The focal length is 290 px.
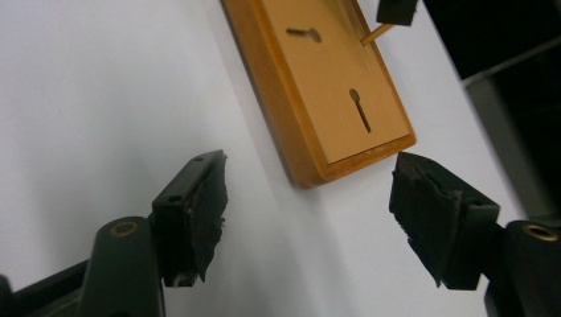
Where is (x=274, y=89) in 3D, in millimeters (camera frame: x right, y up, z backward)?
(-3, 36, -150)

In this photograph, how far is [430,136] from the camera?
28.4 centimetres

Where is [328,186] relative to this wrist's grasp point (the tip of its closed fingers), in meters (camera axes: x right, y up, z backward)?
(0.021, -0.011, -0.066)

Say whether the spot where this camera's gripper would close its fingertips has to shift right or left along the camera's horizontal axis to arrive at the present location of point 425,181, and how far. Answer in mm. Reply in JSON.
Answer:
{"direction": "right", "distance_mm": 32}

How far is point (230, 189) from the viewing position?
5.45 inches

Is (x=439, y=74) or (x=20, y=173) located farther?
(x=439, y=74)

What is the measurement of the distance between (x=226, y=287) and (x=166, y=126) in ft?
0.25

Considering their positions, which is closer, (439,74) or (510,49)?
(439,74)

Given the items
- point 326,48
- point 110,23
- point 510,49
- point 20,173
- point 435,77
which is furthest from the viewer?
point 510,49

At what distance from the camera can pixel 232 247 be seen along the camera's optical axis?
130 mm

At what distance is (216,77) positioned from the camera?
0.15 meters

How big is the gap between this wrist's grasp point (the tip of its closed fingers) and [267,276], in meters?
0.06

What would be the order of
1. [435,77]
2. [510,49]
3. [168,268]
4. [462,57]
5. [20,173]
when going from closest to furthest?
[168,268], [20,173], [435,77], [510,49], [462,57]

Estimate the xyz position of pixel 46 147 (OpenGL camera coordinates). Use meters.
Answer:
(-0.083, 0.004, -0.101)

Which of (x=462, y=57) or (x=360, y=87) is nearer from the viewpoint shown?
(x=360, y=87)

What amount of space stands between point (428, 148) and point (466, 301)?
5.22 inches

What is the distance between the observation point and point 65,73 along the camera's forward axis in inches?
4.39

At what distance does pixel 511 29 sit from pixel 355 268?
1.78m

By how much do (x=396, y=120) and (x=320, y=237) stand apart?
0.342ft

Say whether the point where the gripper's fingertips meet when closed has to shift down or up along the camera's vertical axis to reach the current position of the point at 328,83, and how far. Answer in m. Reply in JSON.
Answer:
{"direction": "up", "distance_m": 0.051}

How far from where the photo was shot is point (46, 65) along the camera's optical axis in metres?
0.11

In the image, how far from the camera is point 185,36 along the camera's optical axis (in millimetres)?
150

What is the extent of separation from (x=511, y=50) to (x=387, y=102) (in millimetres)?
1638

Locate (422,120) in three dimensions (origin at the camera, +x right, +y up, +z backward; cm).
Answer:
(14.1, 3.7, -28.4)

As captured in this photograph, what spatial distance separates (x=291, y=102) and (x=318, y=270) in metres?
0.09

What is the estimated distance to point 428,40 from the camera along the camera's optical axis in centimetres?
36.2

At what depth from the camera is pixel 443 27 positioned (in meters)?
1.69
